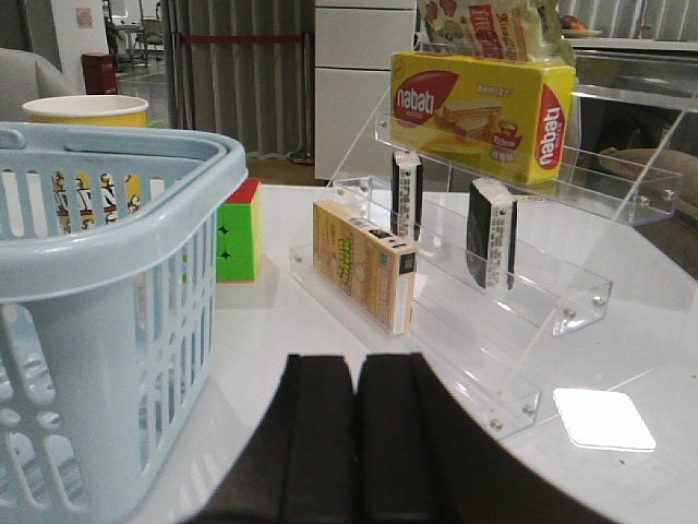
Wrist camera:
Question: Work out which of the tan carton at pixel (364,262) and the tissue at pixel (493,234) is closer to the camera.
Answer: The tissue, by the look of it.

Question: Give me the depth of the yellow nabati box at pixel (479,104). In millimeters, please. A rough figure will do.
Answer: About 459 millimeters.

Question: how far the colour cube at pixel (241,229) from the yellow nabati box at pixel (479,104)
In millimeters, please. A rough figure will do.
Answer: Roughly 262 millimeters in a straight line.

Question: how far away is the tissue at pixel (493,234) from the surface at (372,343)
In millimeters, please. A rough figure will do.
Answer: It comes to 152 millimeters.

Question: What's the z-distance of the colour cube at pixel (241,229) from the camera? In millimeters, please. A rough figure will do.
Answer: Approximately 554 millimeters.

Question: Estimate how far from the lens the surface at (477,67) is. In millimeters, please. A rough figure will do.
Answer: It's roughly 453 millimeters from the lens.

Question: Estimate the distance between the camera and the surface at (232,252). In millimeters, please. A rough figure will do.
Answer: 566 millimeters or so.

